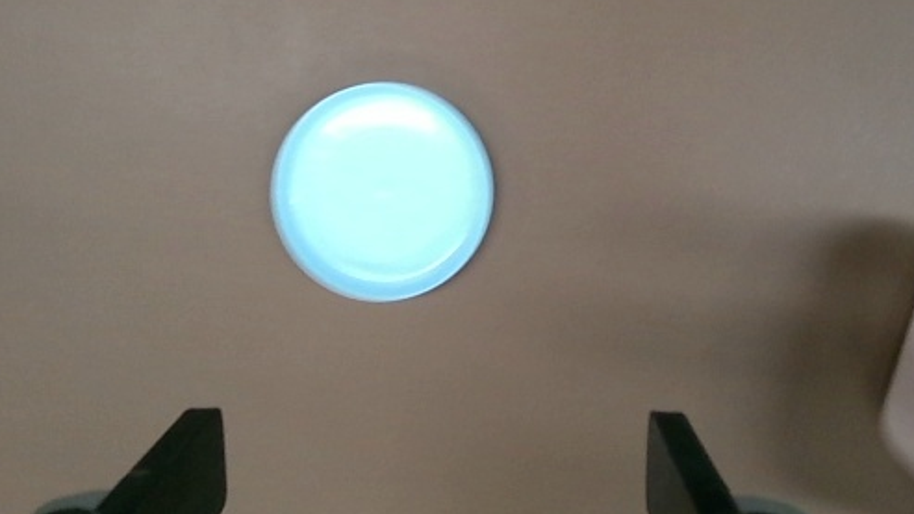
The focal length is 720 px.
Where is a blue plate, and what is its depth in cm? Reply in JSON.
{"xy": [382, 173], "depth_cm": 62.2}
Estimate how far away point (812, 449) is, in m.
0.628
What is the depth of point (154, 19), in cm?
62.9
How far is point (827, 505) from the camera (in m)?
0.631
